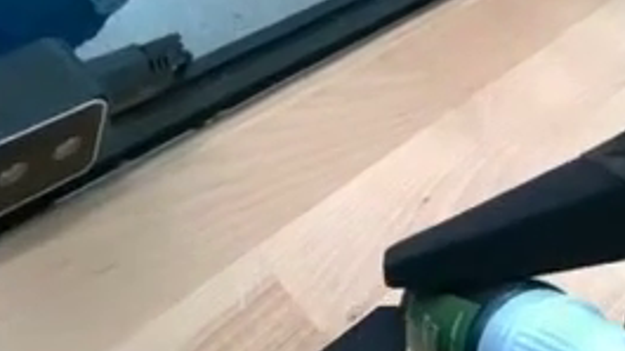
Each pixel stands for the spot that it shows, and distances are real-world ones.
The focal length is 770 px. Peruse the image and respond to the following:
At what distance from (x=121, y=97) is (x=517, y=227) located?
0.714 feet

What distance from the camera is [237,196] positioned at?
31.3 centimetres

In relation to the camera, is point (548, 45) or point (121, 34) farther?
point (121, 34)

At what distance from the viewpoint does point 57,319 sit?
269 mm

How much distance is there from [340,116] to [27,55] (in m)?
0.143

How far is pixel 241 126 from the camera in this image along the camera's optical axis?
0.329 metres

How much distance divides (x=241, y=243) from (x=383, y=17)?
14.5cm

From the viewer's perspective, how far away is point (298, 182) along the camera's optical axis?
32.7cm

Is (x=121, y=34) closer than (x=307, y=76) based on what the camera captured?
No

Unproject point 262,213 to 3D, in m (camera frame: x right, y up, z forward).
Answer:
(-0.018, -0.015, 0.314)

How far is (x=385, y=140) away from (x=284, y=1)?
116.7 centimetres

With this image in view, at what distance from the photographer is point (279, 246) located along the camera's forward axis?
1.017 feet

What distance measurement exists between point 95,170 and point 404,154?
0.134m

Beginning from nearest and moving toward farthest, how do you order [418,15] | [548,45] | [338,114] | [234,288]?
[234,288], [338,114], [418,15], [548,45]

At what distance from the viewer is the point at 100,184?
0.296m

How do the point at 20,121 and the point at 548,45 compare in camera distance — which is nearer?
the point at 20,121

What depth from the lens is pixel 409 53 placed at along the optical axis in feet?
1.261

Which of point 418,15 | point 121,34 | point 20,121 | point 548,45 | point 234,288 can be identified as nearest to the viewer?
point 20,121

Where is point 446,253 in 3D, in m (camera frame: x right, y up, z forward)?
(0.019, -0.011, 0.105)

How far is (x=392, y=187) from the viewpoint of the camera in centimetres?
34.3

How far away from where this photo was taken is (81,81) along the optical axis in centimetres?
24.7

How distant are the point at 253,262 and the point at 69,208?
0.220ft

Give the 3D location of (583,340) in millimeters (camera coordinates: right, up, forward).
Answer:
(32, -19, 86)
